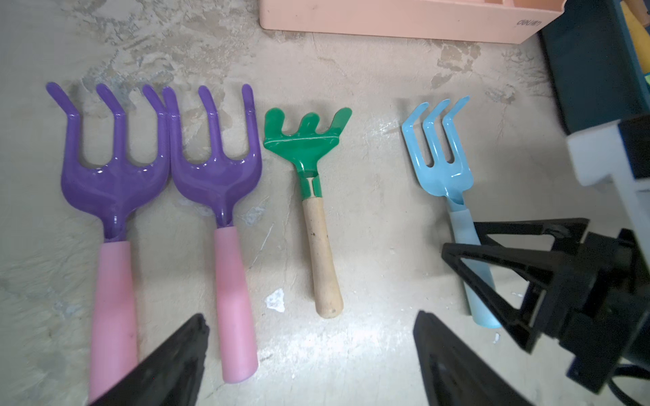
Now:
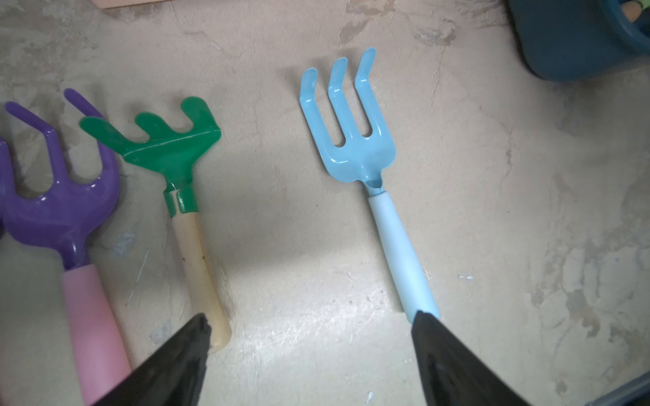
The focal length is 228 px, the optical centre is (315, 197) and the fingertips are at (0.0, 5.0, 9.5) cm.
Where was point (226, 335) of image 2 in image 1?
[339, 308]
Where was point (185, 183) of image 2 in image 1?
[314, 174]
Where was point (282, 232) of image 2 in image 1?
[378, 229]
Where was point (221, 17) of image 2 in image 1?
[347, 51]
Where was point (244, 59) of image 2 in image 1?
[361, 86]
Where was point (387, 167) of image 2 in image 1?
[465, 190]
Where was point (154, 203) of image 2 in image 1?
[282, 186]
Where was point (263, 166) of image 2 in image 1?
[368, 172]
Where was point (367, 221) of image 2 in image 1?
[446, 231]
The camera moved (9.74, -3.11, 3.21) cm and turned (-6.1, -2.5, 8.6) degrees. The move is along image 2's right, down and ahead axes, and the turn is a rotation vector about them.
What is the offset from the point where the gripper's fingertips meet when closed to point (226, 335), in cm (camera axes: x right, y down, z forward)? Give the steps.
In image 1: (339, 308)
Lens distortion: small
Corrected for the turn = (339, 308) rotated by (6.1, 2.5, -8.6) degrees = (362, 275)
Parallax in x = 362 − 226 = 136 px
Pixels from centre = 362 − 315 = 47 px
Depth = (focal length × move right − pixels from centre × move ahead) ÷ parallax = (228 × 9.74 − 47 × 3.21) ÷ 136 = (2220.72 − 150.87) ÷ 136 = 2069.85 ÷ 136 = 15.2 cm
Right of the camera ≈ -5.9 cm
Down from the camera ≈ 8.6 cm
From the fingertips = (right, down, depth) − fingertips = (-5.9, 8.6, 15.2) − (0.0, 5.0, 9.5) = (-5.9, 3.6, 5.7) cm
Between the fingers? no
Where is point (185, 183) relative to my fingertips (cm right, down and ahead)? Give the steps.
In image 1: (314, 174)
Lens distortion: small
Corrected for the turn = (314, 174) rotated by (6.1, 2.5, -8.6) degrees = (319, 149)
Parallax in x = 319 − 185 = 134 px
Pixels from centre = 319 − 315 = 4 px
Depth = (focal length × move right − pixels from centre × move ahead) ÷ parallax = (228 × 9.74 − 4 × 3.21) ÷ 134 = (2220.72 − 12.84) ÷ 134 = 2207.88 ÷ 134 = 16.5 cm
Right of the camera = (x − centre x) × depth ÷ focal length = (185 − 315) × 16.5 ÷ 228 = -9.4 cm
Down from the camera = (y − centre y) × depth ÷ focal length = (183 − 197) × 16.5 ÷ 228 = -1.0 cm
From the fingertips = (right, down, depth) − fingertips = (-9.4, -1.0, 16.5) − (0.0, 5.0, 9.5) = (-9.4, -6.0, 7.0) cm
Between the fingers? no
